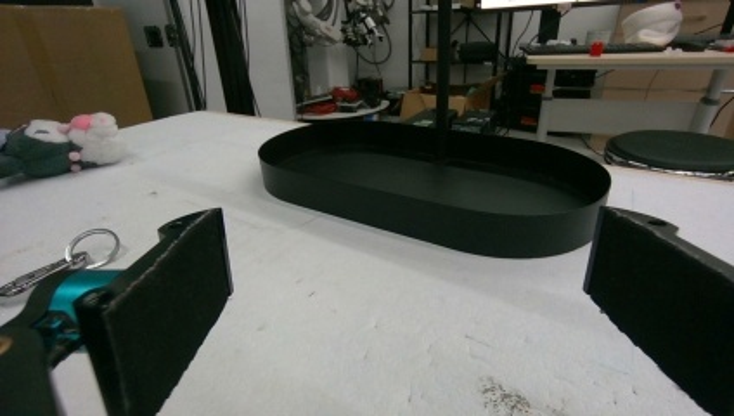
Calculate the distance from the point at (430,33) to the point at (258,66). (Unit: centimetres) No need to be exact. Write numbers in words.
One hundred fifty-six centimetres
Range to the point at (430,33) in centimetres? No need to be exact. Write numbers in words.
Three hundred thirteen centimetres
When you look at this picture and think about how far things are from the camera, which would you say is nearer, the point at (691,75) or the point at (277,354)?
The point at (277,354)
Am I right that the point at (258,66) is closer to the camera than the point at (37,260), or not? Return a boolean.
False
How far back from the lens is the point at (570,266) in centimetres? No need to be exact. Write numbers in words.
Twenty-two centimetres
